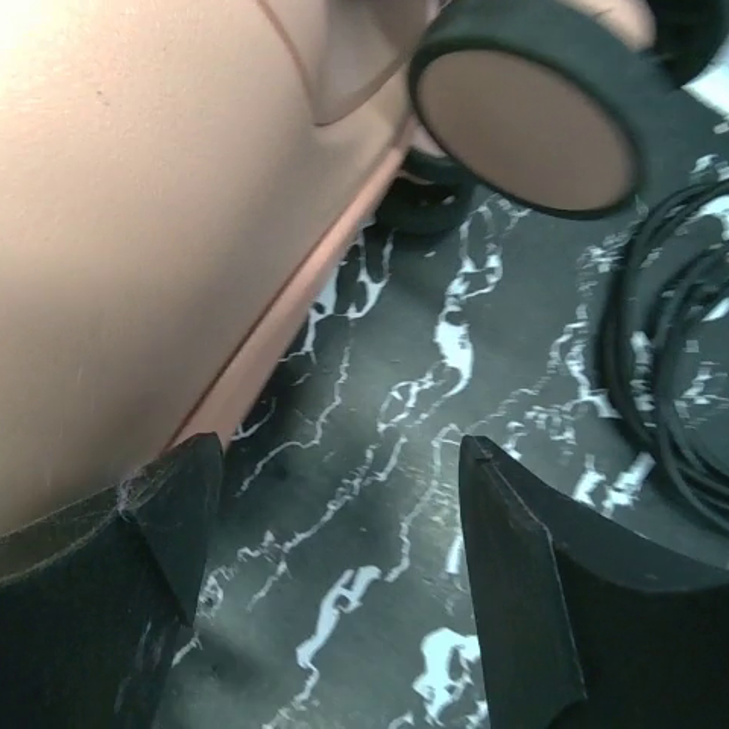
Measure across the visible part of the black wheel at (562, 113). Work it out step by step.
Physical span ≈ 4.8 cm
Opposite edges: (421, 43), (651, 158)
Apparent span = sqrt((651 - 421)^2 + (158 - 43)^2) = 257 px
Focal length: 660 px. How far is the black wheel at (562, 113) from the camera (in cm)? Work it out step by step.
Depth = focal length * physical span / apparent span = 660 * 4.8 / 257 = 12.3 cm
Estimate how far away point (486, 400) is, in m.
0.299
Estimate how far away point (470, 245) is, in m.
0.307
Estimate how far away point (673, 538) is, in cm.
29.6
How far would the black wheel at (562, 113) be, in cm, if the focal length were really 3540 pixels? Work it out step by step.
Depth = focal length * physical span / apparent span = 3540 * 4.8 / 257 = 66.1 cm
